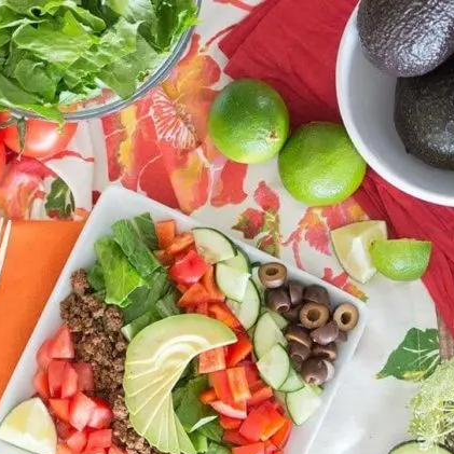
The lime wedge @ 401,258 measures 2.7 centimetres across.
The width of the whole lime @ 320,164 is 5.3 centimetres.
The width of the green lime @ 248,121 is 5.3 centimetres.
